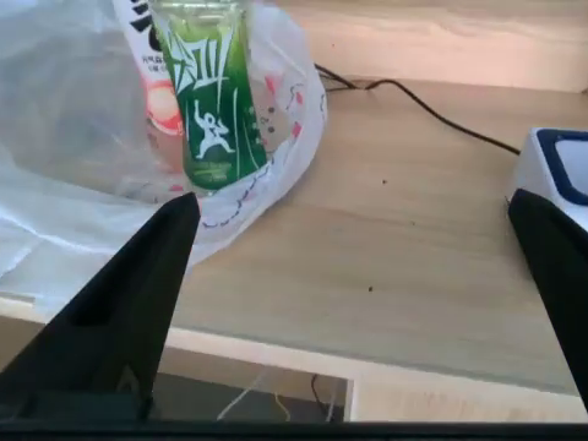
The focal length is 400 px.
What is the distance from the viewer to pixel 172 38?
26.4cm

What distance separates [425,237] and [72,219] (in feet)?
0.84

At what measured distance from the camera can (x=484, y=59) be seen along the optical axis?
0.55 m

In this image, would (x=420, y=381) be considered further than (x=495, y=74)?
No

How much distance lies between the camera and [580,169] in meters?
0.26

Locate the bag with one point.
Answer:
(72, 146)

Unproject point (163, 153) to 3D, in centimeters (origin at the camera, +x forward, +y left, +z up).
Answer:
(38.0, 11.9, 6.1)

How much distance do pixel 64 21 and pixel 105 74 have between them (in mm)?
71

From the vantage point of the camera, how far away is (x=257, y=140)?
331mm

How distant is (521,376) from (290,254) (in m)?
0.17

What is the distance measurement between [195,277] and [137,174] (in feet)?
0.51

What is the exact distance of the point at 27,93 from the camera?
375mm

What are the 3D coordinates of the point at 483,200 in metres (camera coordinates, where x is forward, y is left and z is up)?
(0.343, -0.169, 0.018)

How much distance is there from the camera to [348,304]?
0.850 feet

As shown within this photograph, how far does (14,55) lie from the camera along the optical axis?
335 millimetres

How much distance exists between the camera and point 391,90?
1.828 feet

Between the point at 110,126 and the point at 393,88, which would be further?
the point at 393,88

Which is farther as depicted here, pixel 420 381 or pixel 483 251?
pixel 483 251

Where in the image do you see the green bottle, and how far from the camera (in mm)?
(210, 99), 286 mm
